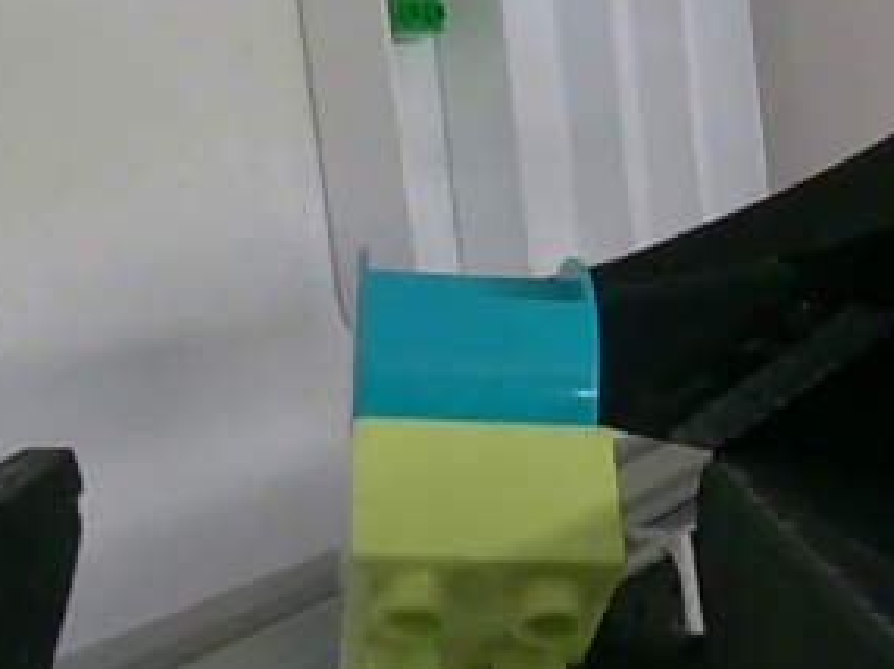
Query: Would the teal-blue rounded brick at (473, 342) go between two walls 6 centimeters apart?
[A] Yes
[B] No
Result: [A]
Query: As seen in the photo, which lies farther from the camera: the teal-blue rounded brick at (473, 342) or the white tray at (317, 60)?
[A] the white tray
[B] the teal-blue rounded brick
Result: [A]
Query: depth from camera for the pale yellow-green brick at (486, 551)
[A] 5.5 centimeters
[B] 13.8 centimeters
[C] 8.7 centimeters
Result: [B]
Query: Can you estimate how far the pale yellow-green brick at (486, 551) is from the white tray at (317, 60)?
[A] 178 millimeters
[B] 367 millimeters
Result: [B]
